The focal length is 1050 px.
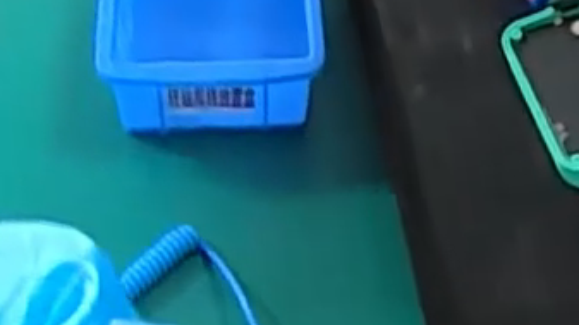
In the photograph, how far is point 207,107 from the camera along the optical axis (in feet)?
1.507

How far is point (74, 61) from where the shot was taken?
0.883 metres

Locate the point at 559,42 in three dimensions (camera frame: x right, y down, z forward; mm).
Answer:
(105, -47, 407)

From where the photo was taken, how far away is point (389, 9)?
45.6 centimetres

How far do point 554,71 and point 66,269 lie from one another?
206mm

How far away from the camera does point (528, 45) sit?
0.407m

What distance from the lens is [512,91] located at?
0.400 metres

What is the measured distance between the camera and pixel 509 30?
40.1 cm

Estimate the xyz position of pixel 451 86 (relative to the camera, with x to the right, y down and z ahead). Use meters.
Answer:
(0.065, -0.030, 0.420)

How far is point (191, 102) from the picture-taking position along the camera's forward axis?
1.497 ft

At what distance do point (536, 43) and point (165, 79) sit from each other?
0.491 feet

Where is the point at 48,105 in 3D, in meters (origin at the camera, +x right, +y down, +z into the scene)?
(-0.210, -0.050, 0.914)

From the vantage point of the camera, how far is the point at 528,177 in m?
0.389

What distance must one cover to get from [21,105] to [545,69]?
61.3 cm

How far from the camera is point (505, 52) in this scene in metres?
0.401
